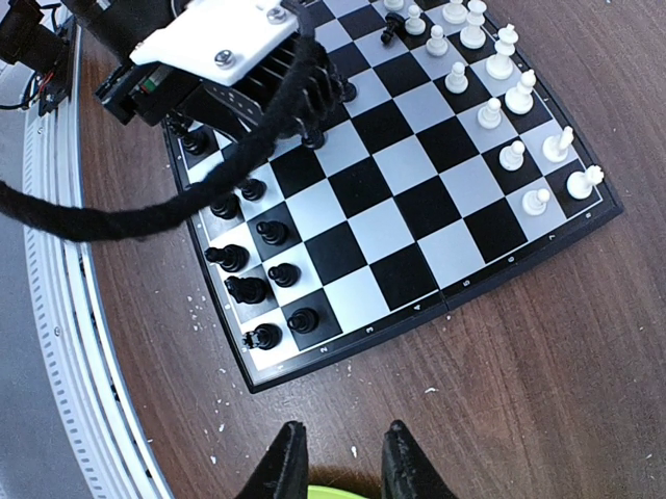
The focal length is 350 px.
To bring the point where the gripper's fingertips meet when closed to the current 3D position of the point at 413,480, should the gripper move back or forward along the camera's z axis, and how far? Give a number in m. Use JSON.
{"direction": "back", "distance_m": 0.031}

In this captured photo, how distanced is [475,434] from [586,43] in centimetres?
32.3

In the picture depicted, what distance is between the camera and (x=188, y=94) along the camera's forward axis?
152mm

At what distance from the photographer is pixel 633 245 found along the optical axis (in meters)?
0.192

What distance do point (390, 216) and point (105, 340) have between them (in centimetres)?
27.8

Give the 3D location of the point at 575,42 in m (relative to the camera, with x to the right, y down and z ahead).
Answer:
(0.201, -0.174, 0.217)

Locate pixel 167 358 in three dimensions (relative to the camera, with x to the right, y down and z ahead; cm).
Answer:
(-14.1, 9.1, 25.8)

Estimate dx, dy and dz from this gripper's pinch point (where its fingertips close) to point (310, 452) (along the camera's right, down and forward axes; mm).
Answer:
(-21, 93, 131)

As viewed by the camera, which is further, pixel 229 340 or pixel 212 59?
pixel 229 340

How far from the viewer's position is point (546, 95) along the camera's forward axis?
0.203 meters

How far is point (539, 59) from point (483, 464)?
30.5 centimetres

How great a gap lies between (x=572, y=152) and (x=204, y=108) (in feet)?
0.747

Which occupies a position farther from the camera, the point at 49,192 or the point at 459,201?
the point at 49,192

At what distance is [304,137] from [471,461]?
0.245 m

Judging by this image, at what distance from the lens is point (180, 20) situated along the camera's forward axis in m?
0.118

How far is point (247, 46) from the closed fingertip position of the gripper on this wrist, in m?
0.125

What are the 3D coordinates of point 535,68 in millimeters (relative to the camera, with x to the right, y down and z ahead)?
(148, -134, 213)

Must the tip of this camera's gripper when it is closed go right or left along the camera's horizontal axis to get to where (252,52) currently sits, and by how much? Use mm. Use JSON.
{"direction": "left", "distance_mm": 30}

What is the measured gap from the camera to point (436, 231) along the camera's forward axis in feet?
0.687

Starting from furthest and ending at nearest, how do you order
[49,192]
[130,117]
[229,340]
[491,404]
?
[49,192] → [229,340] → [491,404] → [130,117]

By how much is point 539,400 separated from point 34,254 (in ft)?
1.702

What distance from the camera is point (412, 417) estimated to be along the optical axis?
0.212 metres

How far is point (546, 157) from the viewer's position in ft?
0.647

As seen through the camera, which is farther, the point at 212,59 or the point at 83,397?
the point at 83,397

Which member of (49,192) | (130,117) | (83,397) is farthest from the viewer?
(49,192)

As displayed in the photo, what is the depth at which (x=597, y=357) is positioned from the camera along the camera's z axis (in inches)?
7.44

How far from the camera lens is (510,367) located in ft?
0.666
